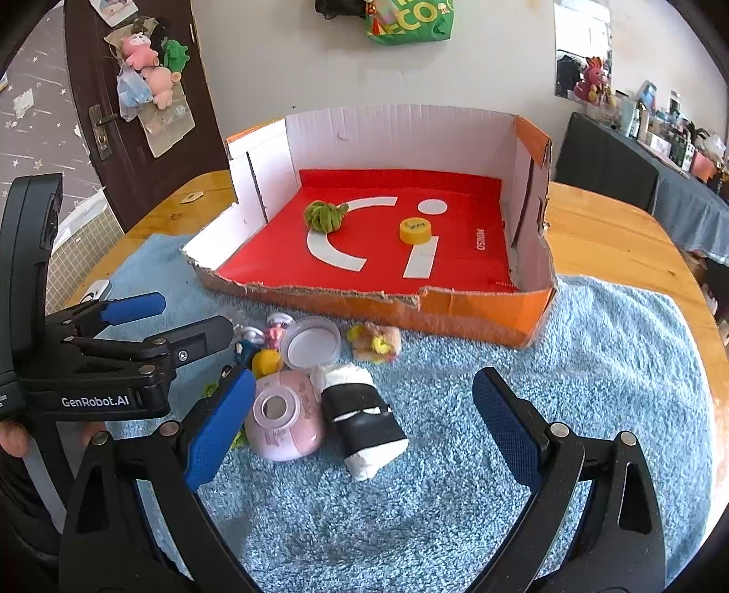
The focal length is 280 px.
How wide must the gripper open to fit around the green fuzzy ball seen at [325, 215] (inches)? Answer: Something like 1.5 in.
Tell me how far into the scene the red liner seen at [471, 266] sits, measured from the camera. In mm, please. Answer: Depth: 211 mm.
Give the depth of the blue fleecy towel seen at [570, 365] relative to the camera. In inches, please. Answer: 5.7 in.
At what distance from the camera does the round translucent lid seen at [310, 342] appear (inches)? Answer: About 7.0 in from the camera.
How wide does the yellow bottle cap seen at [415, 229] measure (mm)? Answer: My estimate is 29 mm.
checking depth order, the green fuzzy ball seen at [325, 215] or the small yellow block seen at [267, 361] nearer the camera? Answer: The closer one is the small yellow block.
